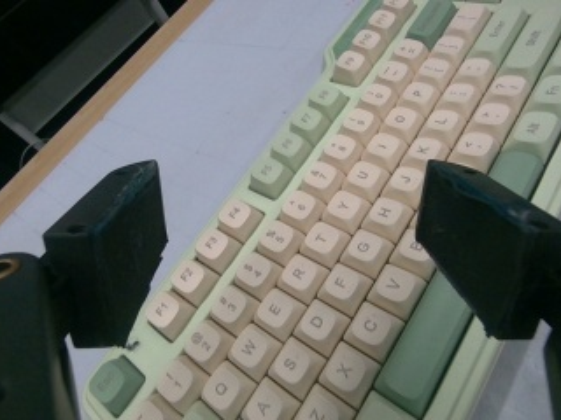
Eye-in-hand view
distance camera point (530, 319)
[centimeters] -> 7.9 cm
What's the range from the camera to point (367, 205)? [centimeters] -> 17.8 cm
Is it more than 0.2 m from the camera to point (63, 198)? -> yes
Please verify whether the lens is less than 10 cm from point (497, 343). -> no
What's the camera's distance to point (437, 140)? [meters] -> 0.179 m
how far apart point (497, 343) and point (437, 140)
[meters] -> 0.091 m
